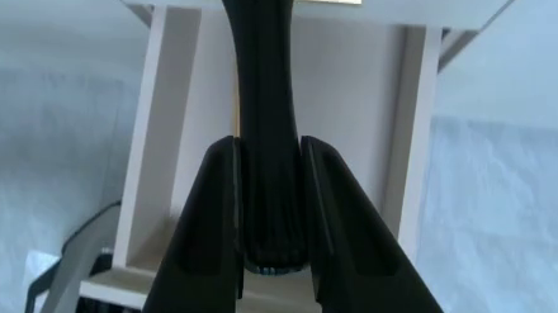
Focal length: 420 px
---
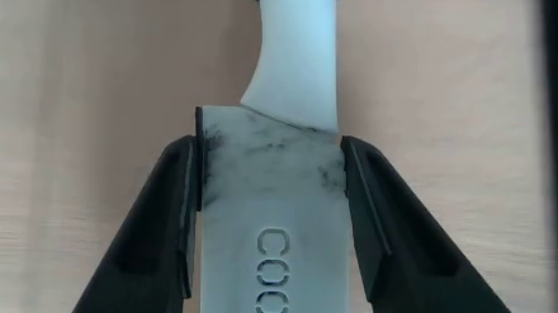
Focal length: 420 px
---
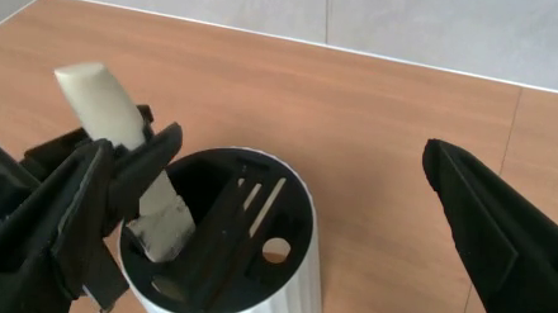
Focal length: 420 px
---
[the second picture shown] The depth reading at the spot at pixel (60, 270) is 15.6 cm.
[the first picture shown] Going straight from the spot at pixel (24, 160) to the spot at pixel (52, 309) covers 52.6 cm.
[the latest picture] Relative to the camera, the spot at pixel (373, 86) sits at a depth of 69.6 cm.
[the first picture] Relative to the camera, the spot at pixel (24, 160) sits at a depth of 110.2 cm.
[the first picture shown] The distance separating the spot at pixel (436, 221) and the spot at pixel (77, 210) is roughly 93.0 cm.
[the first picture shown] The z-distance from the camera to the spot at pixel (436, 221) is 97.5 cm.
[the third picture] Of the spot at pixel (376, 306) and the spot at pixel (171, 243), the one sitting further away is the spot at pixel (376, 306).
